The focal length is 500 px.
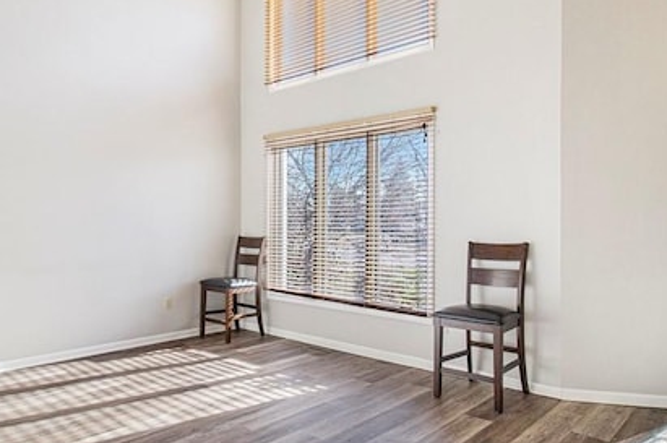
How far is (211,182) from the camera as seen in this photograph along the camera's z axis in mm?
5273

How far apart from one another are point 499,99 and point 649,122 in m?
0.91

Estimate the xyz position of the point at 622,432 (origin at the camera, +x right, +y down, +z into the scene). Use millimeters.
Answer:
(1586, 1172, 2930)

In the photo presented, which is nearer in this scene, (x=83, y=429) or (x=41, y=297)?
(x=83, y=429)

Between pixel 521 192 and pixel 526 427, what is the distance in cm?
156

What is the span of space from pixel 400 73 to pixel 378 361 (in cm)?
241

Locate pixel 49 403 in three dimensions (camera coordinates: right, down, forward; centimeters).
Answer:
(-187, 120, 313)

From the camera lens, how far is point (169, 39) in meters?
4.89

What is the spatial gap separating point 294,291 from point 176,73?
2482 mm

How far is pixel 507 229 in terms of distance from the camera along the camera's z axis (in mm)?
3706

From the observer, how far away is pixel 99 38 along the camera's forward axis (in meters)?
4.37

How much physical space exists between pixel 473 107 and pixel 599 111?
0.81 m

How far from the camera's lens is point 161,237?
482 cm

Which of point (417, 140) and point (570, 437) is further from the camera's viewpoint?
point (417, 140)

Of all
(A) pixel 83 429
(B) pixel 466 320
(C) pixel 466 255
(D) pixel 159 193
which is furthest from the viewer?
(D) pixel 159 193

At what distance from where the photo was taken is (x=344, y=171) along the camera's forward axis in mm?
4665

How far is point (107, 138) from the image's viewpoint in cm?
440

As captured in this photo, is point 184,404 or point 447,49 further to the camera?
point 447,49

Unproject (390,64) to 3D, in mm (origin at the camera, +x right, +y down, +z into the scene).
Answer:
(463, -1323, 4342)

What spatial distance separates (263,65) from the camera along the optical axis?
5346mm

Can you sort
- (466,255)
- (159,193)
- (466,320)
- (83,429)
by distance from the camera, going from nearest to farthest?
1. (83,429)
2. (466,320)
3. (466,255)
4. (159,193)

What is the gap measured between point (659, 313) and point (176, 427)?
3.06m

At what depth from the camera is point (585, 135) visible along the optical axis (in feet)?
11.3
